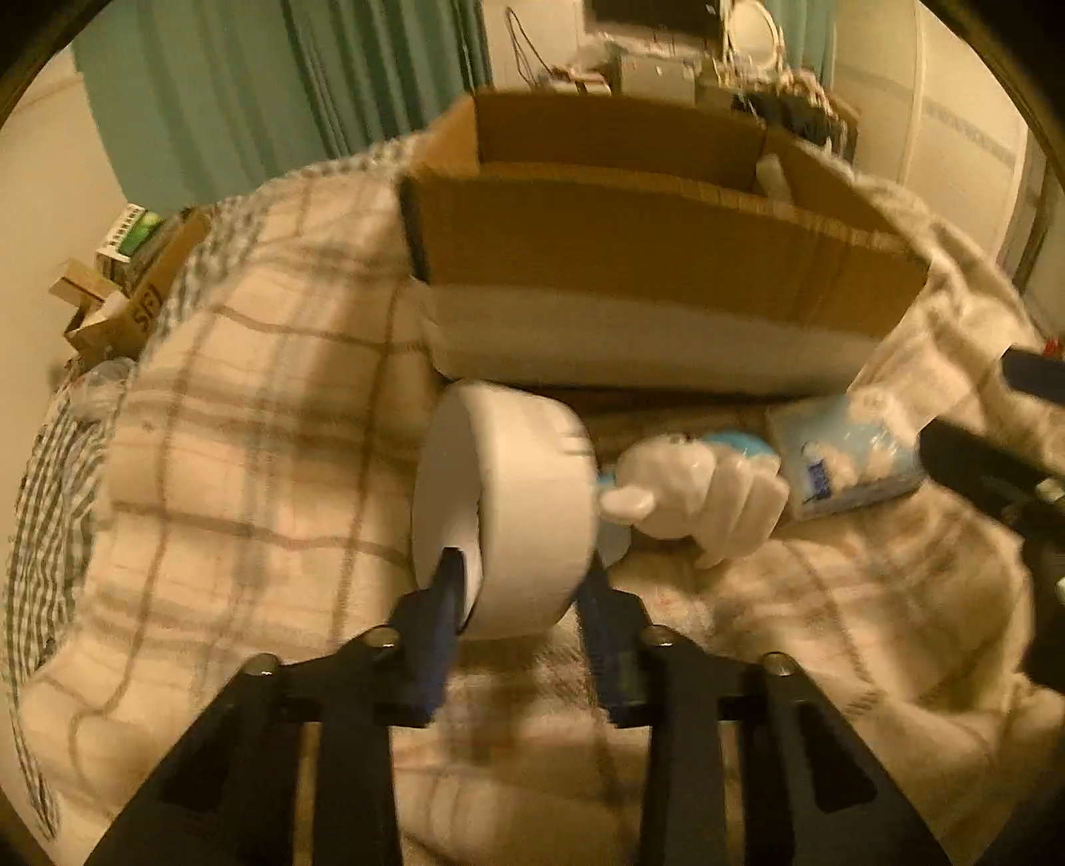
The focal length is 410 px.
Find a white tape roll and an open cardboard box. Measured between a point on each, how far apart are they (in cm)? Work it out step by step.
White tape roll: pixel (513, 507), depth ~ 10.0 cm
Open cardboard box: pixel (653, 260), depth ~ 11.4 cm
Gap in the image plane ~ 8.6 cm
Depth gap = 11.4 - 10.0 = 1.4 cm
Total distance = sqrt(gap in the image plane**2 + depth gap**2) = sqrt(8.6**2 + 1.4**2) = 8.7 cm
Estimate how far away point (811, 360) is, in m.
0.144
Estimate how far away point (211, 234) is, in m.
0.277
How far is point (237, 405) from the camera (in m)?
0.150
